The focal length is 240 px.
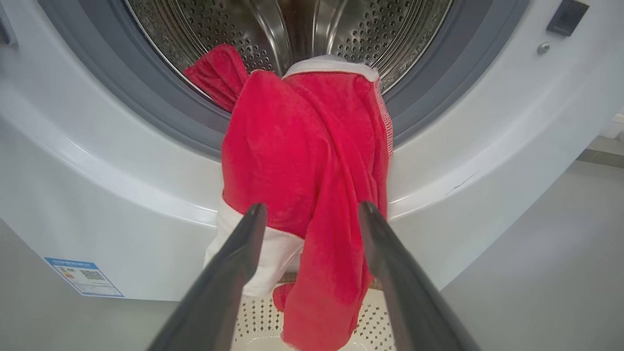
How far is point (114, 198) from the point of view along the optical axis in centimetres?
21.5

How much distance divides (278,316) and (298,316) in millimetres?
164

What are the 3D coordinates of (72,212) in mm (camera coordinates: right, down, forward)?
(-241, 44, 227)

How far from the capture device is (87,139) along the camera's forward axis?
19.2cm

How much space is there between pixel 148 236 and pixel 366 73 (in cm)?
27.6

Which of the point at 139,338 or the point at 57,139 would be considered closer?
the point at 57,139

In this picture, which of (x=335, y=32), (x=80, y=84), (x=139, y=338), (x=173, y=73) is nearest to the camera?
(x=80, y=84)

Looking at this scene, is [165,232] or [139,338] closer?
[165,232]

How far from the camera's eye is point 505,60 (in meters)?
0.164

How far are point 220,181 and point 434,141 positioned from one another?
20.0 centimetres

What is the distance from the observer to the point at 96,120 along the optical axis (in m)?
0.184

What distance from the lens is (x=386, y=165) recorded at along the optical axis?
0.198 m

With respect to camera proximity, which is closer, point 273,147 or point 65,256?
point 273,147

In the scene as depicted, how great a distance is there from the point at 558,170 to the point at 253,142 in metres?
0.277

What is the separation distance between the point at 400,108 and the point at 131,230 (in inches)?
11.56

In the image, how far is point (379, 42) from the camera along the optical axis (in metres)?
0.451

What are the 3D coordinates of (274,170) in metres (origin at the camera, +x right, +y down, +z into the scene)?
(-0.029, 0.002, 0.184)

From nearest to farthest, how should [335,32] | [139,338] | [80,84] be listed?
[80,84]
[139,338]
[335,32]

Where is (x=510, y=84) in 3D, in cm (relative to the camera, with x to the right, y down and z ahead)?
(15.2, -6.5, 17.5)

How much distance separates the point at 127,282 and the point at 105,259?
0.192 feet

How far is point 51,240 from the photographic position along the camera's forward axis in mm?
258

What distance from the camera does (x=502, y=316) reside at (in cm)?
42.9

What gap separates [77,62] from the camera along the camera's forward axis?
0.511 feet
